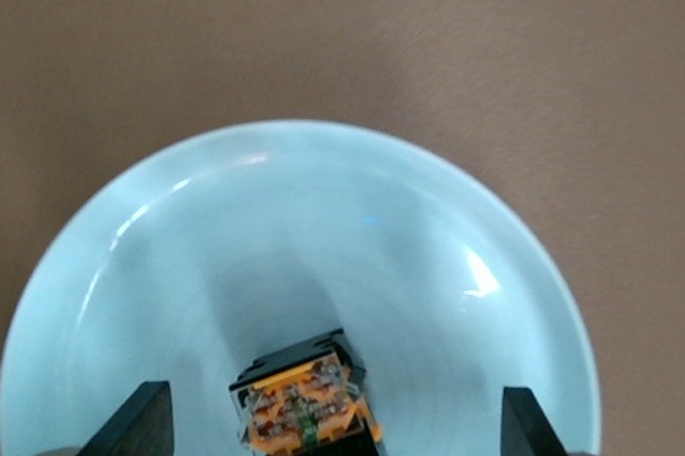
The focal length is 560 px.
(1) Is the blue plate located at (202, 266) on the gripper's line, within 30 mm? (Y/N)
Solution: N
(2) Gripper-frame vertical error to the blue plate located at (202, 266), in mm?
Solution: The TCP, moving up or down in the tool frame to center on the blue plate located at (202, 266), needs to go 34 mm up.
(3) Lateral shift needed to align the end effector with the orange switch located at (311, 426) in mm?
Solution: Centering the tool tip on the orange switch located at (311, 426) calls for a sideways translation of 8 mm left.
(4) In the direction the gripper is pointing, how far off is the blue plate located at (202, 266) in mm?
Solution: The along-axis distance from the fingertips to the blue plate located at (202, 266) works out to 24 mm.
